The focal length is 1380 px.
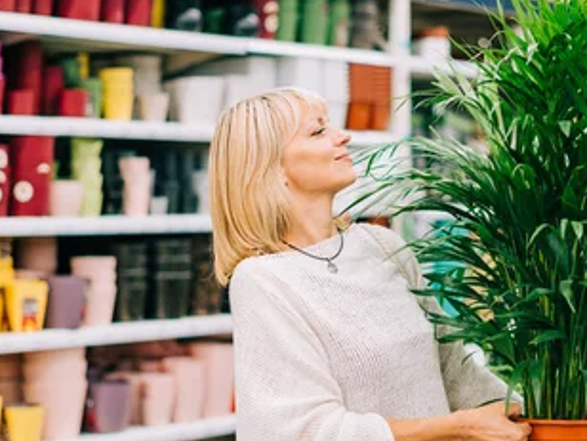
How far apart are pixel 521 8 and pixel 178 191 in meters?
1.89

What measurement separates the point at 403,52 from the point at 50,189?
4.43ft

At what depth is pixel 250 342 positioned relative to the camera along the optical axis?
2.01 m

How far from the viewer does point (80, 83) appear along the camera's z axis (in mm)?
3732

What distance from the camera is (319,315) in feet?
6.62

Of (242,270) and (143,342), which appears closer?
(242,270)

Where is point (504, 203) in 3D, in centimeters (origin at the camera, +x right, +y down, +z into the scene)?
(33, -3, 214)

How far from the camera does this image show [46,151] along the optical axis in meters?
3.58

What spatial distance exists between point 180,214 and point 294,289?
1.93 meters

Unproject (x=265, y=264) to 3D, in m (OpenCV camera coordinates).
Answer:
(-0.04, 0.06, 2.05)

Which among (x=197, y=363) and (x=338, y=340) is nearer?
(x=338, y=340)

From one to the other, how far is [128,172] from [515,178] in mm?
1868

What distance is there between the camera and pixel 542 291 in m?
2.05

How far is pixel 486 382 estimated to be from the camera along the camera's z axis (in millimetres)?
2258

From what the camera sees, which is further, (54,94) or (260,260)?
(54,94)

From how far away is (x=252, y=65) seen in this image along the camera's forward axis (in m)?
4.05

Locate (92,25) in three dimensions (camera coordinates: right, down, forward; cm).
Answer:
(-52, -51, 363)

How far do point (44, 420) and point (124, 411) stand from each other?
23 cm

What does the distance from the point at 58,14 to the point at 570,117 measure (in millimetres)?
1936

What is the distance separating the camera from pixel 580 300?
6.89ft

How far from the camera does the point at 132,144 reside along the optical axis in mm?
4154
